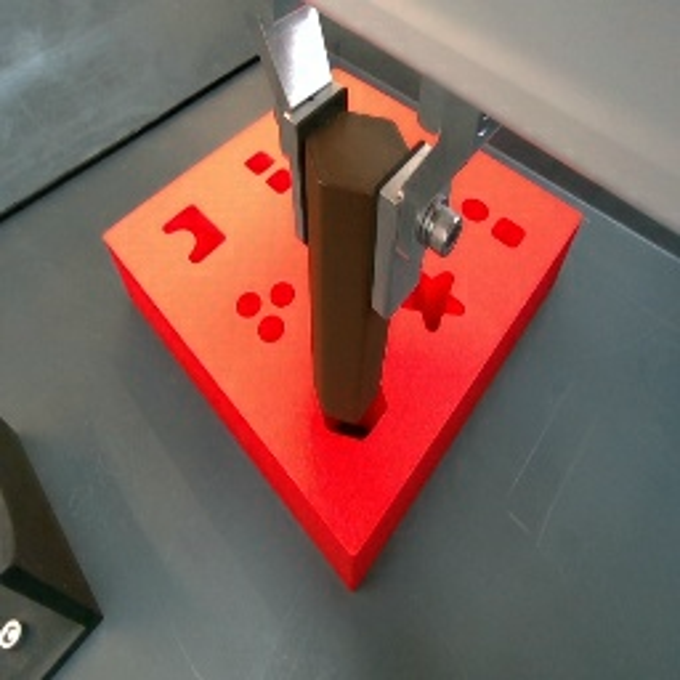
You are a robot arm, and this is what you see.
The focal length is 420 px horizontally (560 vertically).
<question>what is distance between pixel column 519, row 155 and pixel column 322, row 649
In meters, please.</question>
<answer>0.346 meters.</answer>
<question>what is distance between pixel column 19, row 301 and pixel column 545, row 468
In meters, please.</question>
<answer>0.383 meters.</answer>
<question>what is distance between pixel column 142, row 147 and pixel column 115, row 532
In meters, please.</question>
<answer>0.291 meters.</answer>
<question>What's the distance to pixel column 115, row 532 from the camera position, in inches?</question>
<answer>9.2 inches.</answer>
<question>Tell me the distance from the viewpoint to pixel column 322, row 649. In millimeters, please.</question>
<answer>204 millimeters.</answer>
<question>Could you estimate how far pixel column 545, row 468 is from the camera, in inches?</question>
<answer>9.6 inches.</answer>
